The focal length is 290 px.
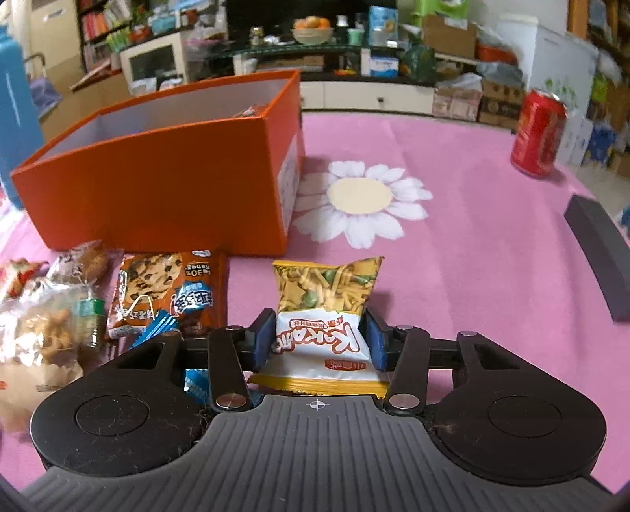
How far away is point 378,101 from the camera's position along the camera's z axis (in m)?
1.36

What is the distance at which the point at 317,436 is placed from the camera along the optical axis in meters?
0.05

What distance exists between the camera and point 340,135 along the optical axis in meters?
0.38

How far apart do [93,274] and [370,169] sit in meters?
0.28

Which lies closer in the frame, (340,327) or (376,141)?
(340,327)

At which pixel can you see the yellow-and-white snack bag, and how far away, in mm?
(325, 315), 121 mm

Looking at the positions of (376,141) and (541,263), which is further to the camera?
(376,141)

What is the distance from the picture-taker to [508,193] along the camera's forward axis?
272 millimetres

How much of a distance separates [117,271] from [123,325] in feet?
0.27

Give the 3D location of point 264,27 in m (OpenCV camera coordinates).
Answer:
(-0.332, -1.293, 1.358)

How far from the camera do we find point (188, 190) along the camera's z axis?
0.17m

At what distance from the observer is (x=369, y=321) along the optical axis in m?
0.12

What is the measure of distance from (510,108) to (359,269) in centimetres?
169.6

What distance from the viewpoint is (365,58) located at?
126.6 cm

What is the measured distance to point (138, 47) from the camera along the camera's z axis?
1225mm

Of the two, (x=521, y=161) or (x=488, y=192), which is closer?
(x=488, y=192)

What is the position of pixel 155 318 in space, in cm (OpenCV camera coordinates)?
(-9.4, 4.1, 14.4)

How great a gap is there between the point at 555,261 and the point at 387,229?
0.510 feet
